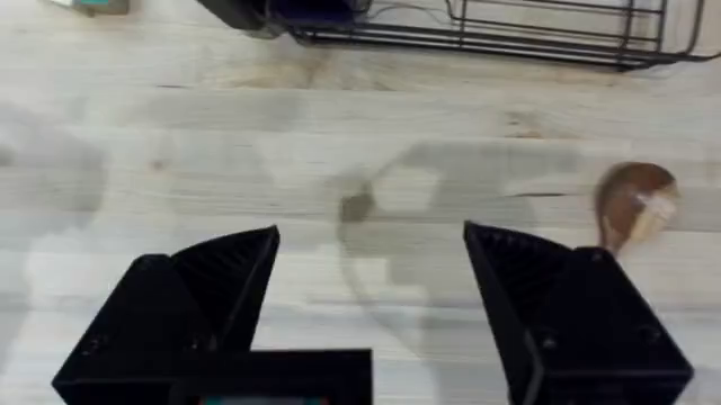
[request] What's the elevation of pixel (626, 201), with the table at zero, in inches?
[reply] approx. 0.8 in
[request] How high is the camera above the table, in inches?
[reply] approx. 17.1 in
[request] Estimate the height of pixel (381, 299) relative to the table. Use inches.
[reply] approx. 0.0 in
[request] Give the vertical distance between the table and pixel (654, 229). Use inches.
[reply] approx. 0.7 in
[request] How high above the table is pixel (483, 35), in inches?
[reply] approx. 0.7 in
